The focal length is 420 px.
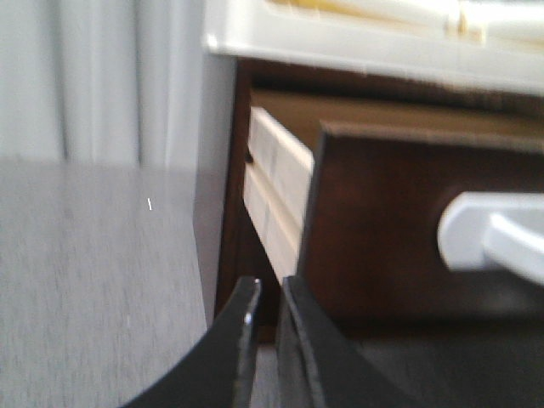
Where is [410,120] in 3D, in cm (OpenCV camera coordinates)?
(11.0, -5.4, 33.8)

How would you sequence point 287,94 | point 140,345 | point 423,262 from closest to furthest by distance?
point 423,262 < point 287,94 < point 140,345

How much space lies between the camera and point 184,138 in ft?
2.651

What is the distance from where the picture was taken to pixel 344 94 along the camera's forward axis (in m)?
0.294

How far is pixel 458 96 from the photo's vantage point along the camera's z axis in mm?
305

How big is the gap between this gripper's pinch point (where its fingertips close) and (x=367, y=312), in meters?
0.081

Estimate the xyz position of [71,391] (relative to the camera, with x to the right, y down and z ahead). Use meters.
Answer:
(-0.130, 0.132, 0.274)

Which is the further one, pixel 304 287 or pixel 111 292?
pixel 111 292

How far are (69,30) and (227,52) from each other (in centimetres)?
56.4

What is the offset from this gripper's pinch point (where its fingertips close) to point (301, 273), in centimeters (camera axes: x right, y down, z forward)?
(1.2, 0.2, 5.5)

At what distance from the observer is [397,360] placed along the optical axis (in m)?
0.336

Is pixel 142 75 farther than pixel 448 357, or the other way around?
pixel 142 75

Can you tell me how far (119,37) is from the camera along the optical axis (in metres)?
0.726

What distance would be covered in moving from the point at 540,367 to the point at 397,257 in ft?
0.872

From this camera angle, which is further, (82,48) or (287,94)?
(82,48)

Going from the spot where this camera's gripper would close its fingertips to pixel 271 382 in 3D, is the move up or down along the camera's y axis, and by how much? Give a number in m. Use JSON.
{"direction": "down", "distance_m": 0.107}

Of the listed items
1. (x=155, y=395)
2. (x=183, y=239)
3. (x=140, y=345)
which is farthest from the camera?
(x=183, y=239)

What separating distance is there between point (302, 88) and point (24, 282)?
1.013 ft

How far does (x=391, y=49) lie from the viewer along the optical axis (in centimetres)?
29.3

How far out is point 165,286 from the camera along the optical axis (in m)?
0.405

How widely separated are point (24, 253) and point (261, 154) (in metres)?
0.328

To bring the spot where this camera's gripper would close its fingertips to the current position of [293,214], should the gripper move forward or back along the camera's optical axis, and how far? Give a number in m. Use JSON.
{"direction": "forward", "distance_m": 0.067}

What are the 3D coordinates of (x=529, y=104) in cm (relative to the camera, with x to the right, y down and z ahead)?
(19.4, -6.3, 32.1)

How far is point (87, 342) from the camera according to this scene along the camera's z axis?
0.320m

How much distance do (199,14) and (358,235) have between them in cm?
67.0

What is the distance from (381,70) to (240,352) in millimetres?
260

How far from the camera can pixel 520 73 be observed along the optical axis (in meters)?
0.319
